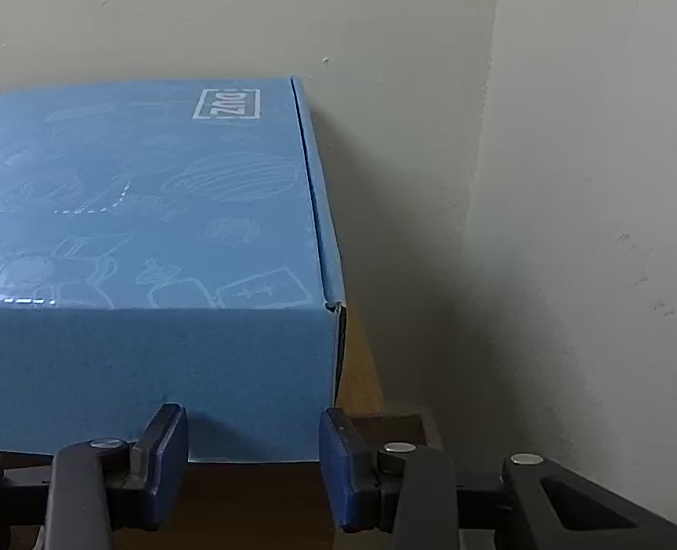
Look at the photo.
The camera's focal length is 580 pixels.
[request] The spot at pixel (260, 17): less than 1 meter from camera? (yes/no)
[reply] Yes.
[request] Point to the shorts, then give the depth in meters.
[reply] Shorts not found.
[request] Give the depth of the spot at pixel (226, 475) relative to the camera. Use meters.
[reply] 0.228 meters.
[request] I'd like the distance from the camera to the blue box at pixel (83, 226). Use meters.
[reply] 0.158 meters.
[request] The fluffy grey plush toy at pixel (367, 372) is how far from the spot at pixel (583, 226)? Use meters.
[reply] No fluffy grey plush toy visible.
